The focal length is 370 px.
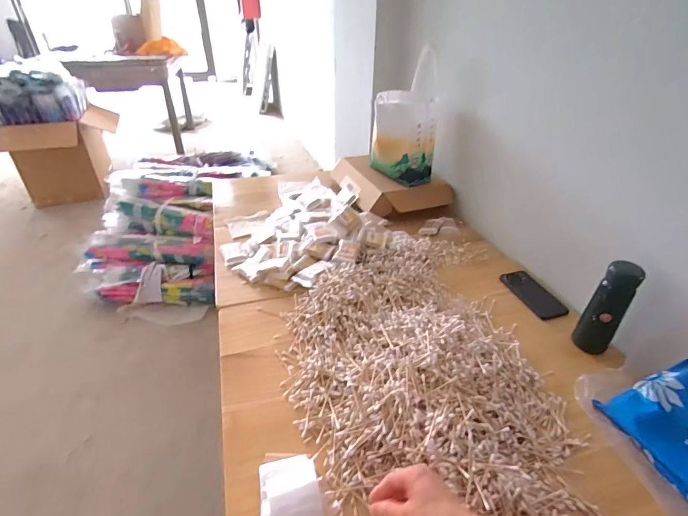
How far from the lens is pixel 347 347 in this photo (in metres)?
0.678

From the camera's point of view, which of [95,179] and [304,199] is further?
[95,179]

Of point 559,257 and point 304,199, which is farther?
point 304,199

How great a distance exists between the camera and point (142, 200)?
1.554 m

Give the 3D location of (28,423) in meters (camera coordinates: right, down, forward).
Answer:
(-0.924, 0.484, 1.090)

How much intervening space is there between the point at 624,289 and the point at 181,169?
5.455 ft

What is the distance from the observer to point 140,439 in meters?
1.044

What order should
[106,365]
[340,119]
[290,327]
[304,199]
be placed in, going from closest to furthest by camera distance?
[290,327], [304,199], [106,365], [340,119]

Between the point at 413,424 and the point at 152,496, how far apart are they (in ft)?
2.594

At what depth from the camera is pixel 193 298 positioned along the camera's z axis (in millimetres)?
1453

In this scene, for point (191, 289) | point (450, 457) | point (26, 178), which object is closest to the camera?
point (450, 457)

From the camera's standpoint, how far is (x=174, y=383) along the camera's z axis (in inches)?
47.52

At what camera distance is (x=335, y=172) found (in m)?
1.260

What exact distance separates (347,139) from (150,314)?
1073mm

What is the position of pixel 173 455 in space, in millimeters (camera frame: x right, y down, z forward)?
(-464, 536, 1009)

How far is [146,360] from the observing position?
1.278 m

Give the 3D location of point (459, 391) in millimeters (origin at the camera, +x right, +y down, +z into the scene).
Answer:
(173, 200, 558)

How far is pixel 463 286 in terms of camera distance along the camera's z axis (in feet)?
2.743

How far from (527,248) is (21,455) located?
1.427 meters

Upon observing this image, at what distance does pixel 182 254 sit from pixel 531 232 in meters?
1.239

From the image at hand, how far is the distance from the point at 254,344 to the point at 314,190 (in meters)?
0.619

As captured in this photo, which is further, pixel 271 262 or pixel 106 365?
pixel 106 365

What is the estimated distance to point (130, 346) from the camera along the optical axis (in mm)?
1318
